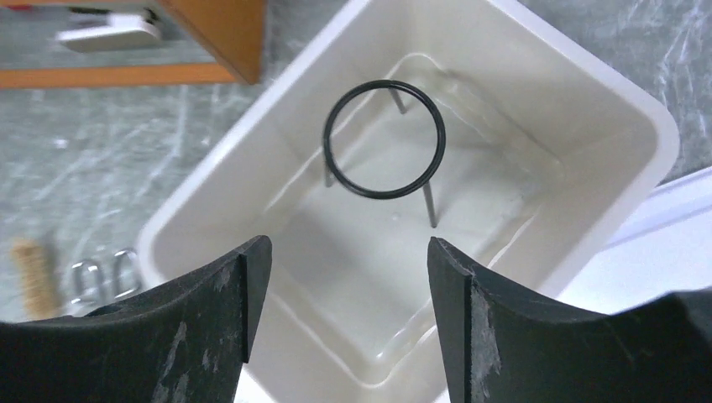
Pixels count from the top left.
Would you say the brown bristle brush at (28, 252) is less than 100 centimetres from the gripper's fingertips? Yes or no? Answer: yes
